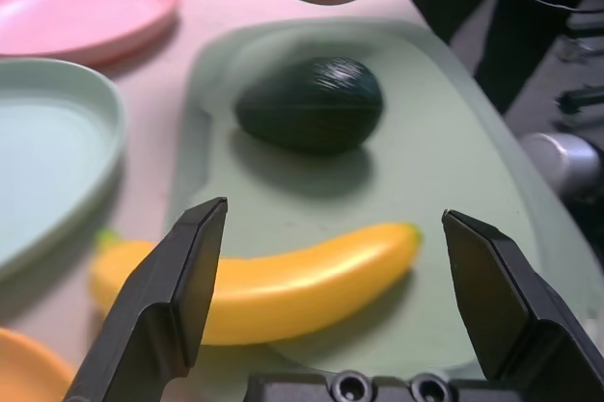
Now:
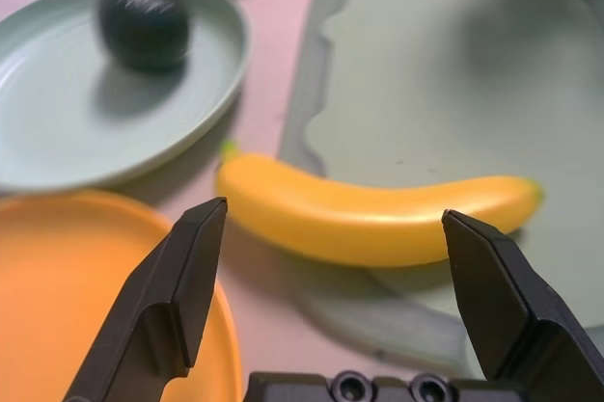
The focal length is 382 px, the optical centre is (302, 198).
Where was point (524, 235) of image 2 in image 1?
[415, 276]
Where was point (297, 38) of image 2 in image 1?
[177, 114]
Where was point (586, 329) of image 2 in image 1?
hidden
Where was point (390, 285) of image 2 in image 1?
[293, 358]
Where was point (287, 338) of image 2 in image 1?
out of view
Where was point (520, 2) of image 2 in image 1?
[379, 64]
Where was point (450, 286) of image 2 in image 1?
[354, 346]
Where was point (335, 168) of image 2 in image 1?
[224, 241]
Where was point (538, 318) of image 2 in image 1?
on the gripper
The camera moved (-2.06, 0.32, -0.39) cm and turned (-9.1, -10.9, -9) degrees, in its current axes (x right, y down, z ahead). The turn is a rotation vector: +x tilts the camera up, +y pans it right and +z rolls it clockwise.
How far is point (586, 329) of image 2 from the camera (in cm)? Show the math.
Match in image 1: hidden, so can't triangulate
Depth ≈ 15.3 cm
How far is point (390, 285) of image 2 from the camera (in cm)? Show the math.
Match in image 1: (293, 358)
Lens distortion: small
With the camera's turn undone = (293, 358) rotated by (9.1, 10.9, 9) degrees = (345, 294)
Parallax in x = 345 - 390 = -45 px
Pixels from centre = 345 - 302 = 43 px
Depth = (focal length * move right - pixels from centre * move ahead) / parallax = (382 * (-2.06) - 43 * (-0.39)) / (-45) = (-786.92 - (-16.77)) / (-45) = -770.15 / (-45) = 17.1 cm
